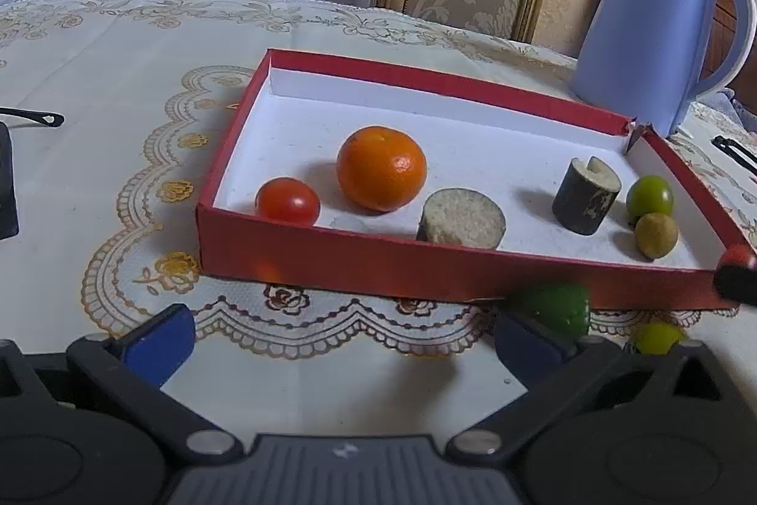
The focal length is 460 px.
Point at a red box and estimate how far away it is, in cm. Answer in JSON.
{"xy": [454, 270], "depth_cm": 16.6}
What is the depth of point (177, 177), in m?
0.224
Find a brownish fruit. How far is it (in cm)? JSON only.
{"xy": [655, 234], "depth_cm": 22.1}
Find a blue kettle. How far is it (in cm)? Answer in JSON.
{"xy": [663, 28], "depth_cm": 37.7}
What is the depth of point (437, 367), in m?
0.157
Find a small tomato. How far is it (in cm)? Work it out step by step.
Pixel: (287, 201)
Edge pixels: (256, 195), (320, 206)
Apparent span = sqrt((320 - 256)**2 + (206 - 195)**2) = 65 px
Actual span ~ 2.7 cm
Distance = focal length * actual span / apparent span = 460 * 2.7 / 65 = 19.1 cm
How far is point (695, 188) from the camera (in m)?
0.266
